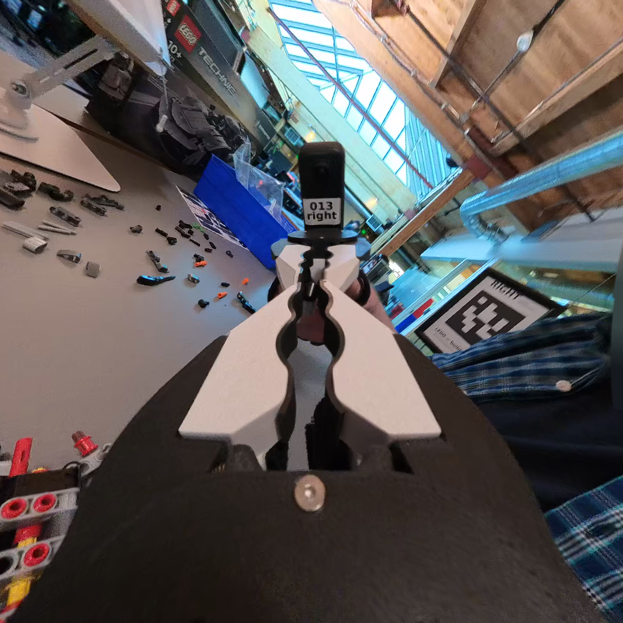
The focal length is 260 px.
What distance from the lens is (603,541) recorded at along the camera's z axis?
152mm

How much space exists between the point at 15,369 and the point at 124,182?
1.225ft

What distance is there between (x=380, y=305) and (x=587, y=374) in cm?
21.1

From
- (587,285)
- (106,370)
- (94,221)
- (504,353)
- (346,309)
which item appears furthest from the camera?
(587,285)

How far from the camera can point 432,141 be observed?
4.677m

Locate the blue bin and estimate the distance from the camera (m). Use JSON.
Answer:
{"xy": [236, 215], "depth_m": 0.635}

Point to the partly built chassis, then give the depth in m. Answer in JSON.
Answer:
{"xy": [27, 519], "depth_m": 0.093}

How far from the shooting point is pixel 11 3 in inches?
113.20

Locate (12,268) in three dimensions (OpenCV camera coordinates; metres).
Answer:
(-0.214, -0.031, 0.187)

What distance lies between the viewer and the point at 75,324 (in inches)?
7.57

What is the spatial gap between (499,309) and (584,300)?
11.903 ft

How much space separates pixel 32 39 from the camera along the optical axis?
9.507 ft

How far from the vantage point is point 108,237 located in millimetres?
289

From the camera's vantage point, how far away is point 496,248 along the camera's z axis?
437.5 centimetres

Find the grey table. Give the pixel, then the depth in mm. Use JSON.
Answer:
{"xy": [84, 337], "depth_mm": 190}

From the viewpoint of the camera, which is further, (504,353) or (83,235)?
(504,353)

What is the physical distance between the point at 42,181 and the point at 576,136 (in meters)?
4.454

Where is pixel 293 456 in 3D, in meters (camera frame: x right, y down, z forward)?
(-0.018, 0.146, 0.264)

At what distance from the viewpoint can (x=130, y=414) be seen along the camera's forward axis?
17.7 centimetres

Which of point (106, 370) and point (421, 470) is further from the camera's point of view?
point (106, 370)
